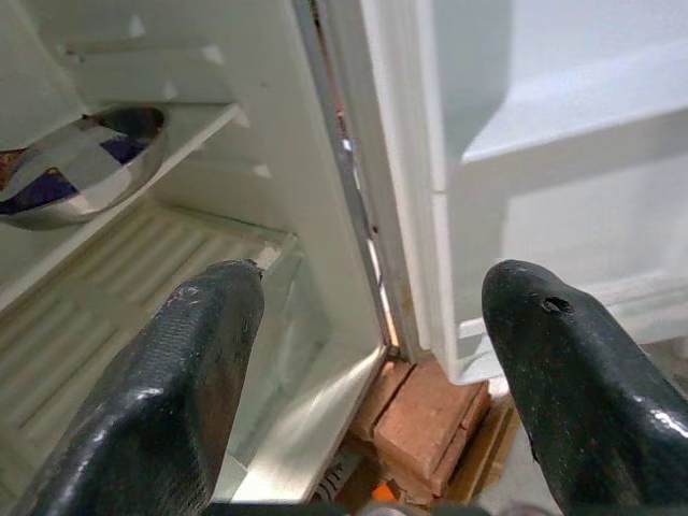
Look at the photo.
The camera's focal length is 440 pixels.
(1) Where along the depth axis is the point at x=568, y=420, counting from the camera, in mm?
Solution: 70 mm
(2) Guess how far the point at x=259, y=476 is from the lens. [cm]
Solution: 58.6 cm
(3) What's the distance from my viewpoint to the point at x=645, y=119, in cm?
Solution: 34.8 cm
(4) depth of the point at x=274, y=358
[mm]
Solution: 615 mm
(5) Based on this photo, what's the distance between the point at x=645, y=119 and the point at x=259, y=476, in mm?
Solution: 587 mm
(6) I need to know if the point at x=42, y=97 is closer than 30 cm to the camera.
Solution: no
